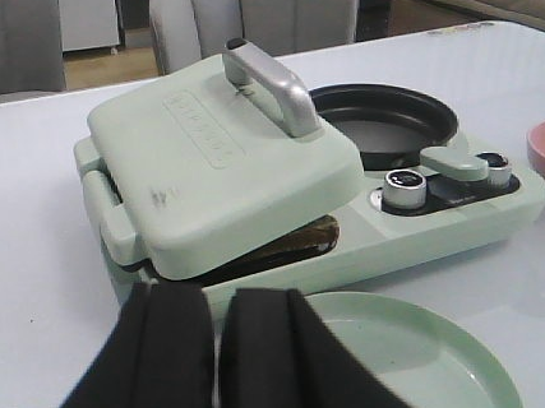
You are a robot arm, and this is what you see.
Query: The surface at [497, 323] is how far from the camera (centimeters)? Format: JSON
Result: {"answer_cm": 48.8}
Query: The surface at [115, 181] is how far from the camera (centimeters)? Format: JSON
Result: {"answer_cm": 48.4}
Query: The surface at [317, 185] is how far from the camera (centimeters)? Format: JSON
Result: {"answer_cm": 42.2}
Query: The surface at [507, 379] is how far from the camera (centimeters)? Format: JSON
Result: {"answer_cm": 40.9}
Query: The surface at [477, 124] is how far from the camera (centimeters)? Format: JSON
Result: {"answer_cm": 78.5}
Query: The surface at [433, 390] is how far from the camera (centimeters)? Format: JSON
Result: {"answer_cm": 42.1}
